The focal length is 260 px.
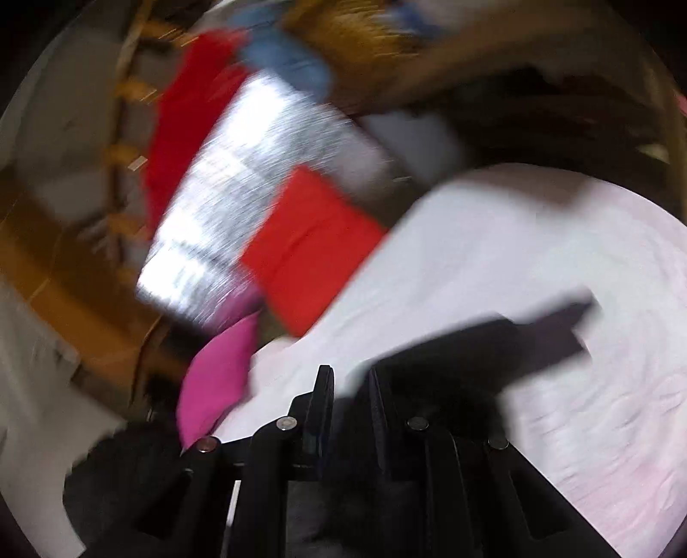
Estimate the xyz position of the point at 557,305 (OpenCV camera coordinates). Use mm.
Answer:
(207, 4, 200)

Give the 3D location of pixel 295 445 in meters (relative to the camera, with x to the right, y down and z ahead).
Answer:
(-0.015, 0.042, 0.068)

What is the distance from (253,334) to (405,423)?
798 millimetres

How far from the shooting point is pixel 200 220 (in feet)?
2.593

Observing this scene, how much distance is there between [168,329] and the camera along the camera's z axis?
0.940 metres

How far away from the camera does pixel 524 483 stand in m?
0.045

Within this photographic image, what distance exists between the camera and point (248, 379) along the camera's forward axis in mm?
650

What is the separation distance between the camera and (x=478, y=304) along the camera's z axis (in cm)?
29.1

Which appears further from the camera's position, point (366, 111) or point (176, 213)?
point (176, 213)

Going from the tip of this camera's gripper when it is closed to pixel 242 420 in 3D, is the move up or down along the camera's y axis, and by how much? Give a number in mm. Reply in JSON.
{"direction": "down", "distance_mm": 274}

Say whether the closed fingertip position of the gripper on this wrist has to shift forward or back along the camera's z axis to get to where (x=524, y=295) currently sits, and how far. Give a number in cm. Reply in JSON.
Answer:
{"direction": "forward", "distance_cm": 11.2}

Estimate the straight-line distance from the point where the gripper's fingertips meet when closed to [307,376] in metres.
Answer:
0.431

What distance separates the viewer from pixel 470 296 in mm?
307

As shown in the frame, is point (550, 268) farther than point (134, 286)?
No

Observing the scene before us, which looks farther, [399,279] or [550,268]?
[399,279]

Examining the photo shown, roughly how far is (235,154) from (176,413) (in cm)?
96.1

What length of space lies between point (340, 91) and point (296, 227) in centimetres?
42.8

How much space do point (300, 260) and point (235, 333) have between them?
1.013 feet

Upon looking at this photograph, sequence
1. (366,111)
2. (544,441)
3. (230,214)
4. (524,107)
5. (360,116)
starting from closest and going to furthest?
(544,441), (524,107), (366,111), (360,116), (230,214)

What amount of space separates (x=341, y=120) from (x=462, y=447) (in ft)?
2.795

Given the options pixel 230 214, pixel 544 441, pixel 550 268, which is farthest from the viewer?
pixel 230 214

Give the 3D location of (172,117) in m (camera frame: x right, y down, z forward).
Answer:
(-0.585, -0.617, 0.579)

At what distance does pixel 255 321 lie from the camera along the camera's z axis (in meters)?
0.861

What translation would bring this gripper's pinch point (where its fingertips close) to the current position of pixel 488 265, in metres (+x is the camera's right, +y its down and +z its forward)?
(0.184, -0.084, 0.178)

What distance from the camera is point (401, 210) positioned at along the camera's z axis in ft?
2.788

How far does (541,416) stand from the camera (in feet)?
0.531

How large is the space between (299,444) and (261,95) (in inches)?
33.89
